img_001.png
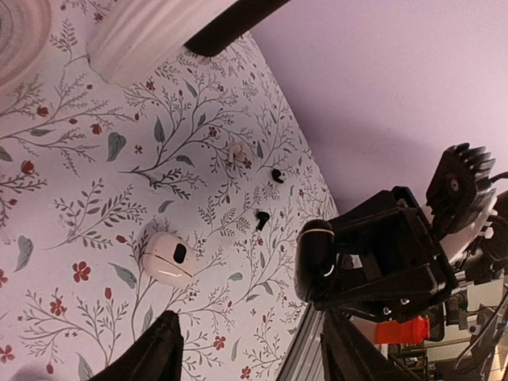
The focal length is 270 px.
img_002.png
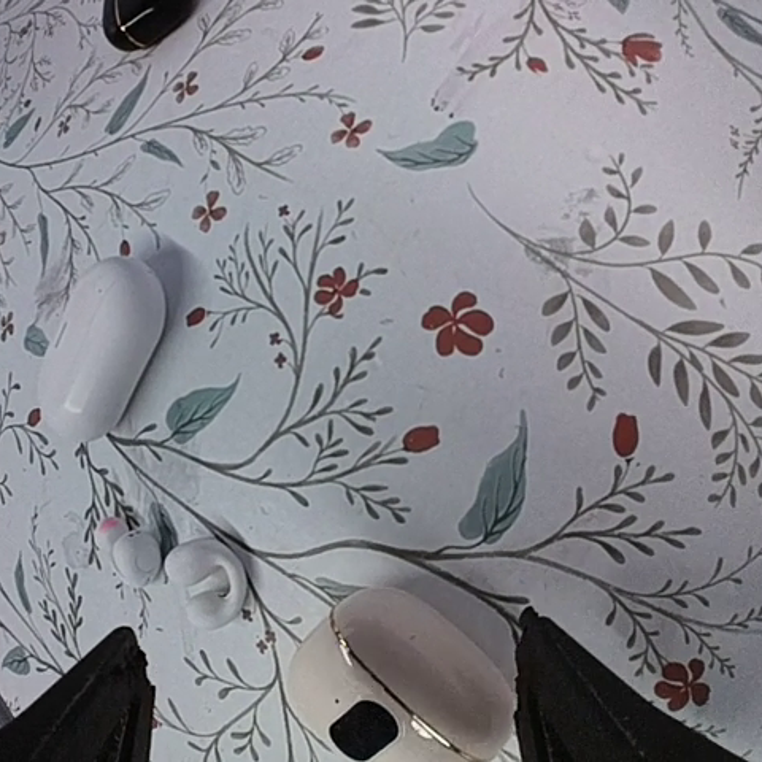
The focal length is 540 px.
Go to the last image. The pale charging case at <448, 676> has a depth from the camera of 0.102 m.
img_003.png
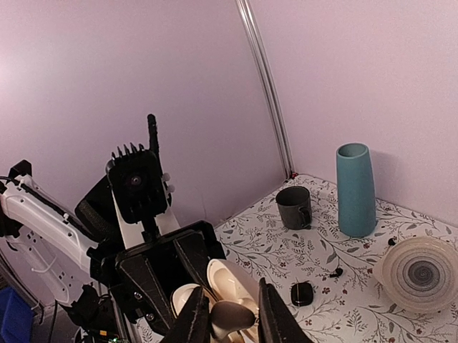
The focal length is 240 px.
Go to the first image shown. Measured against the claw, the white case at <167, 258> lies left.
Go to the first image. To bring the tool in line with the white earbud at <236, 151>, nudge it left.
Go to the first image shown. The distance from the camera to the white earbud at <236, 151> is 0.382 m.
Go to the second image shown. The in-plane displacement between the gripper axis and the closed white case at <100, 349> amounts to 0.071 m to the left and 0.027 m up.
